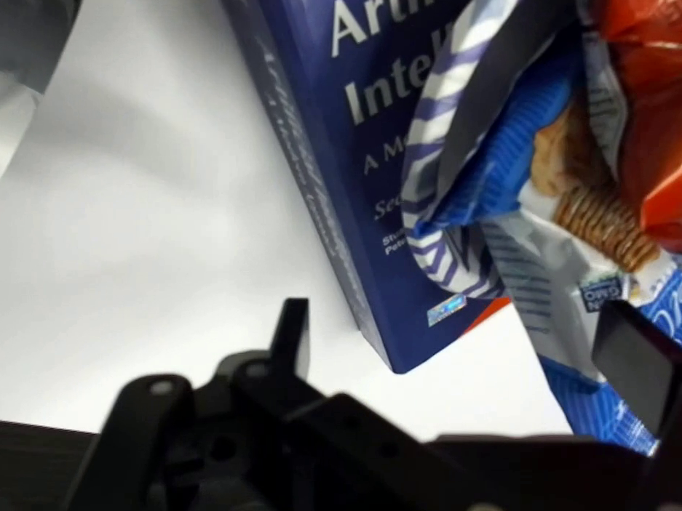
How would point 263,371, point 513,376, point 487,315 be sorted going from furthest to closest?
1. point 513,376
2. point 487,315
3. point 263,371

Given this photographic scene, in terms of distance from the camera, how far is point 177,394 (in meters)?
0.106

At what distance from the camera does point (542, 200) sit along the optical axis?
164mm

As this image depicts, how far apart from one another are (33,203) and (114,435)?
0.126m

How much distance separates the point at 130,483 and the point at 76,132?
138 mm

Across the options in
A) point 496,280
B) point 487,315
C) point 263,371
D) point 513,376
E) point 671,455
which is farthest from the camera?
point 513,376

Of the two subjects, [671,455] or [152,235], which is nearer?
[671,455]

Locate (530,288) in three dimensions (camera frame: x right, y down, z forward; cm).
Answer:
(6.8, 1.2, 19.0)

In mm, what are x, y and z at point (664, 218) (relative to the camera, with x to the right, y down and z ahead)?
(95, -11, 155)

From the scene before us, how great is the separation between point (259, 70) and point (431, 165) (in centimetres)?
7.3

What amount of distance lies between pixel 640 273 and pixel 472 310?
0.353 ft

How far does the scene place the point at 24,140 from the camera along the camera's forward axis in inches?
6.94

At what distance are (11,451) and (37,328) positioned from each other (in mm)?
68

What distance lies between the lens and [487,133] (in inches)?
6.46

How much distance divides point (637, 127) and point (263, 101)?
0.129 metres

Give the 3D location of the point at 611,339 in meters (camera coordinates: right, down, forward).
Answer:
(0.076, 0.024, 0.148)

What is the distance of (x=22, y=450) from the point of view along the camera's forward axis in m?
0.242

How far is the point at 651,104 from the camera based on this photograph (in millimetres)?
151

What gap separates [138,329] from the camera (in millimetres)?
239

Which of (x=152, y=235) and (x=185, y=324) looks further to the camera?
(x=185, y=324)

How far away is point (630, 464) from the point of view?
0.089 meters

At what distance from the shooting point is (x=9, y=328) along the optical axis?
20.9 cm

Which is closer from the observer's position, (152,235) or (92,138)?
(92,138)
